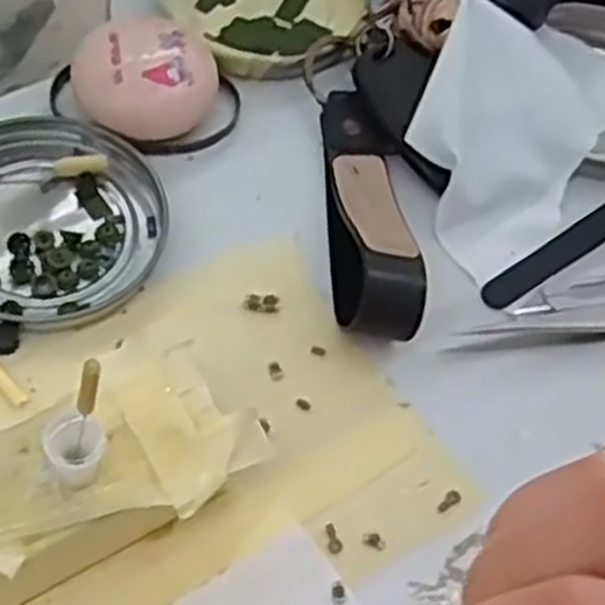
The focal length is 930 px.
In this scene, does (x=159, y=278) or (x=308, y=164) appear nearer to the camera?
(x=159, y=278)

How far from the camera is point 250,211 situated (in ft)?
1.045

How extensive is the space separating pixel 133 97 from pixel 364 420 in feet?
0.429

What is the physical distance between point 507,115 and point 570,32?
0.067 metres

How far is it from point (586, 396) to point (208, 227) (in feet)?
0.432

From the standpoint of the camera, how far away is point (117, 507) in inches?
8.68

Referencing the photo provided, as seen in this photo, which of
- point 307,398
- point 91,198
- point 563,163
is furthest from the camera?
point 563,163

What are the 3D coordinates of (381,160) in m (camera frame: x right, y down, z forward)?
(0.027, -0.048, 0.328)

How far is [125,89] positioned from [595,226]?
16.9 cm

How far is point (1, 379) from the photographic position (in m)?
0.267

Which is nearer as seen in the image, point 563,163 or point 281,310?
point 281,310

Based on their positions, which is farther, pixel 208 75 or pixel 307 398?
pixel 208 75

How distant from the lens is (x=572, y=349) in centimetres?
30.2

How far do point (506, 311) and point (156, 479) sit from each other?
13.7cm

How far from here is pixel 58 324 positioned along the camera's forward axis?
0.920 ft

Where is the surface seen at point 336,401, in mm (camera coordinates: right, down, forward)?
(10, 30, 283)

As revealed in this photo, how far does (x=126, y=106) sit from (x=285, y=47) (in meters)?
0.077

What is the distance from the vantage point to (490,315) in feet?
1.009

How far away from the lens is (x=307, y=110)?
34.3cm

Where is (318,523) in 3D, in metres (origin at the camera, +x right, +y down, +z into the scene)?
(0.005, 0.062, 0.261)

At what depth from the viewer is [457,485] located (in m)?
0.274

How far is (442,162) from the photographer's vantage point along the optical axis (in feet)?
1.039

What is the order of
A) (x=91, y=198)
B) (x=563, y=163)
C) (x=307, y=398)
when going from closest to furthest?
(x=307, y=398) → (x=91, y=198) → (x=563, y=163)
